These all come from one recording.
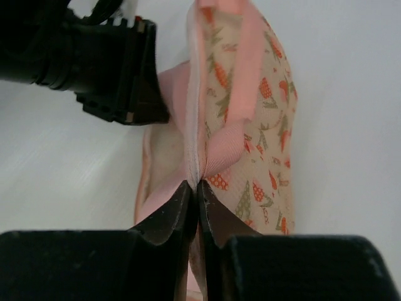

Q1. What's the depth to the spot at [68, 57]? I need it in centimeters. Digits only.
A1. 18.6

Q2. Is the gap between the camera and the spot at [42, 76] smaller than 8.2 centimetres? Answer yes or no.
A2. no

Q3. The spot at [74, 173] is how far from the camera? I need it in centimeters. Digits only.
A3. 30.6

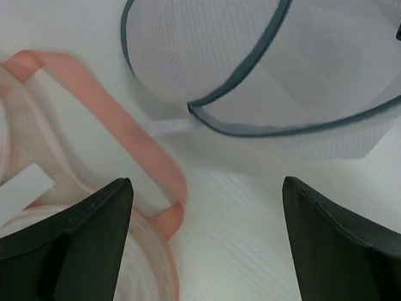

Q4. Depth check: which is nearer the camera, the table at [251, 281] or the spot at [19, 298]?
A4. spot at [19, 298]

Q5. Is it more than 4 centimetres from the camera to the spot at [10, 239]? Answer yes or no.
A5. yes

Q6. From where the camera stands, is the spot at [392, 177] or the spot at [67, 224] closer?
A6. spot at [67, 224]

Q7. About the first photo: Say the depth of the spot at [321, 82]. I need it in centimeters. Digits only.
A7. 34.2

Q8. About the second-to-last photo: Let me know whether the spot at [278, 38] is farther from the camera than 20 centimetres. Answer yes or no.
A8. yes

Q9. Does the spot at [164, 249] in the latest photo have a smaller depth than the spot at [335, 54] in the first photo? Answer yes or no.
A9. yes

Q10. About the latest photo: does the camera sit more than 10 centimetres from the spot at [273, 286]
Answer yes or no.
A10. yes

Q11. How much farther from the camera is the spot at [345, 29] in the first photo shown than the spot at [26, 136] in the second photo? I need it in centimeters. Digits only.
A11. 11.9

